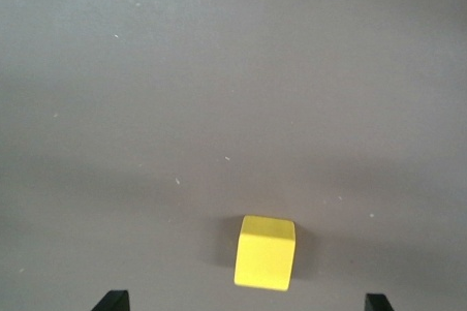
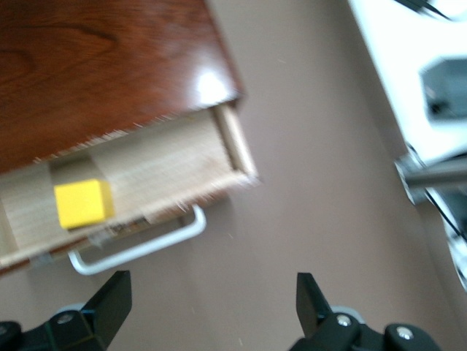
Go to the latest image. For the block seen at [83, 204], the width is 63 mm.
